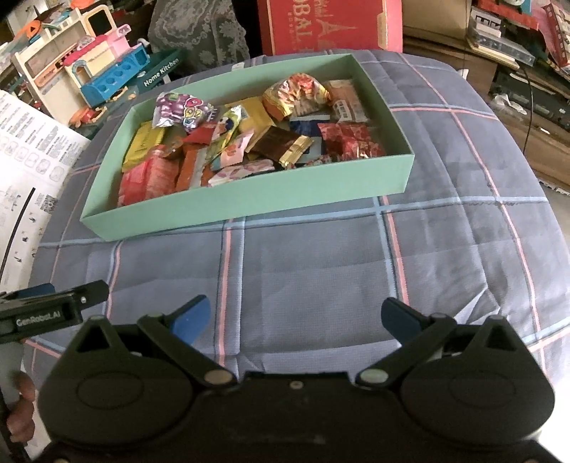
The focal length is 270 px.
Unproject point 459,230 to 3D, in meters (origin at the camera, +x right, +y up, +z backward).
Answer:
(0.168, 0.005, -0.234)

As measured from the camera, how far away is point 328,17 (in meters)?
0.45

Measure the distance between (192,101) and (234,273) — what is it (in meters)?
0.27

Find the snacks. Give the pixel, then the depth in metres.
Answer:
(249, 142), 0.311 metres

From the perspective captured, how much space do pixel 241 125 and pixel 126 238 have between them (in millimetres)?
211

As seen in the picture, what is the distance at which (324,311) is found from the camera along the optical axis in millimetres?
220

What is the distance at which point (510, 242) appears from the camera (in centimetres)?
21.8

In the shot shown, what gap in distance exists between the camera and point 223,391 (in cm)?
5.0

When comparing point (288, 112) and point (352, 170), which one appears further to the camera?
point (288, 112)

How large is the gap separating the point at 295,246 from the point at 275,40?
54.7 cm

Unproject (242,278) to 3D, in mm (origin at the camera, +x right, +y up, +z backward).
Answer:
(-50, -41, -245)

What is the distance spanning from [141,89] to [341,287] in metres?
0.90

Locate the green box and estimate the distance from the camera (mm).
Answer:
(249, 199), 253 mm

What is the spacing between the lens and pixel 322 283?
233 mm

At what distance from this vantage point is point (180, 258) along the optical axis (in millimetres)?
264

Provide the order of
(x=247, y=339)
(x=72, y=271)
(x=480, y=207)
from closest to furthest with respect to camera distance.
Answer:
(x=247, y=339) < (x=480, y=207) < (x=72, y=271)

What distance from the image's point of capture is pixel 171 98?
1.060ft

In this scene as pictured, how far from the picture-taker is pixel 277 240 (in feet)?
0.85

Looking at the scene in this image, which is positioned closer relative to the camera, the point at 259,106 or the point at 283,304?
the point at 283,304
